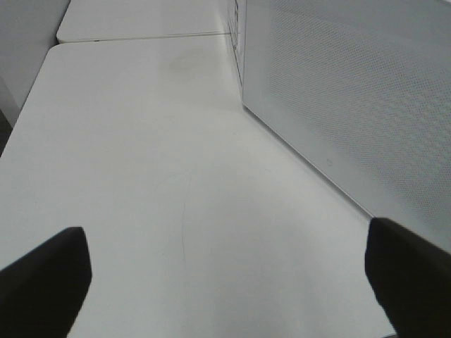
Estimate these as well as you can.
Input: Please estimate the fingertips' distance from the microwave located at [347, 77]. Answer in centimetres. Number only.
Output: 28.8
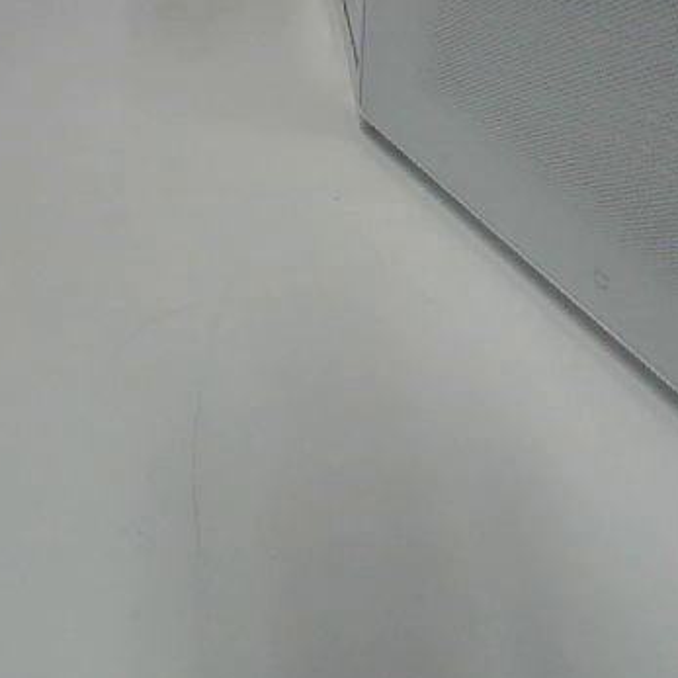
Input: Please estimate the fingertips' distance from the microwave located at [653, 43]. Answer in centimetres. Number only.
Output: 28.6
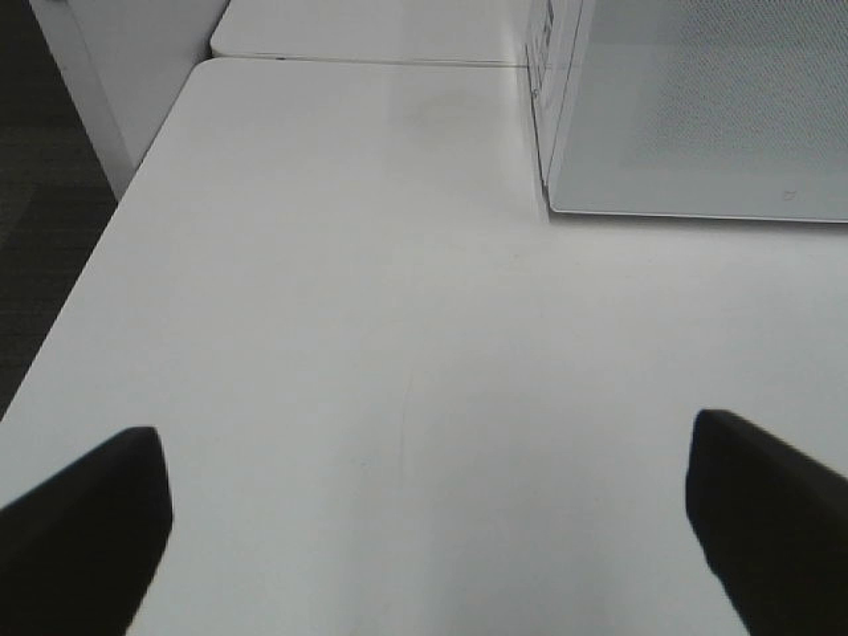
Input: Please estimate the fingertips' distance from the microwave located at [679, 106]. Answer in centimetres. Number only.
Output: 39.8
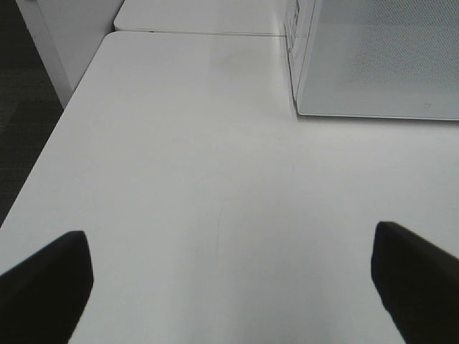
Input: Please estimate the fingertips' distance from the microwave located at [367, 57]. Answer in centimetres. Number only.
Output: 39.8
